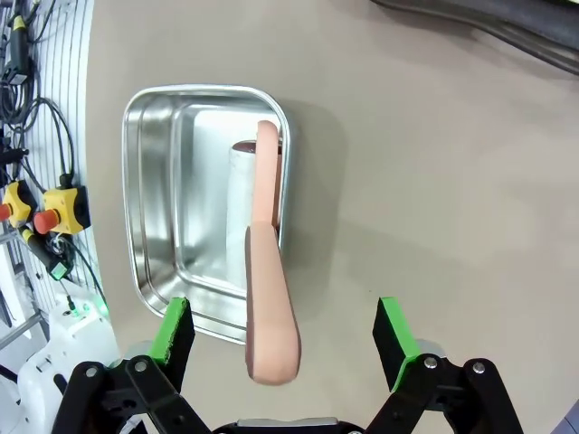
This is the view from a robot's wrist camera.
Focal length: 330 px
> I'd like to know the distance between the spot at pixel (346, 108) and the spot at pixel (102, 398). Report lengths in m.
about 0.22 m
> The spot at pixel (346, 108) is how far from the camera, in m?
about 0.22 m
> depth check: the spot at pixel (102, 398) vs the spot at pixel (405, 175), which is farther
the spot at pixel (405, 175)
